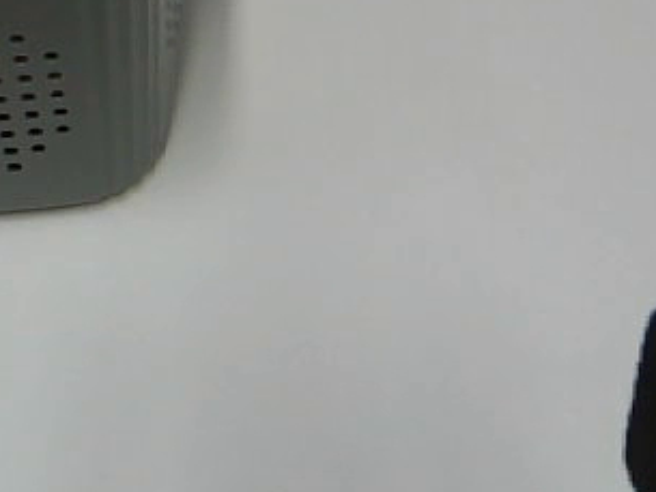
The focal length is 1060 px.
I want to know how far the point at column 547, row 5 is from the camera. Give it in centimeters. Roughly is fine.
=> 52 centimeters
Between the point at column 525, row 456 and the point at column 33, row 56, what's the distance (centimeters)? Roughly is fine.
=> 22 centimeters
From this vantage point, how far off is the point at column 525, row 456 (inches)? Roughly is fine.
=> 15 inches
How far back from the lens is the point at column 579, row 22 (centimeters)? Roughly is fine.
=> 51 centimeters
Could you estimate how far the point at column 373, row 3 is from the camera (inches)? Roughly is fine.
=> 20 inches
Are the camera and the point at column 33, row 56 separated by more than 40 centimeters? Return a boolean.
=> False
